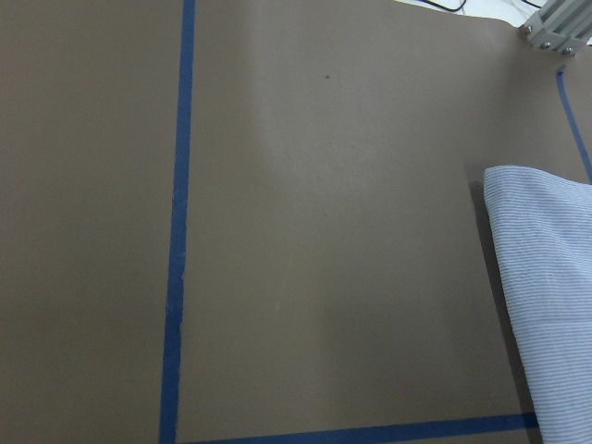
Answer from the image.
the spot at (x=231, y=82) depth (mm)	347
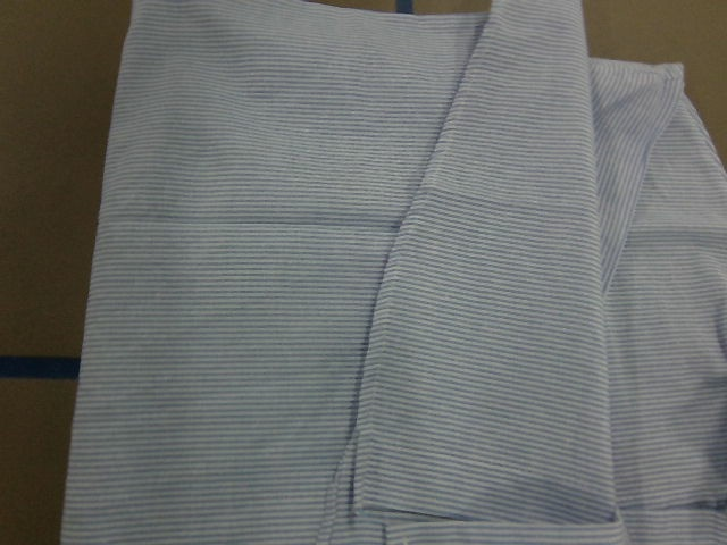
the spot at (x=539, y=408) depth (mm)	242
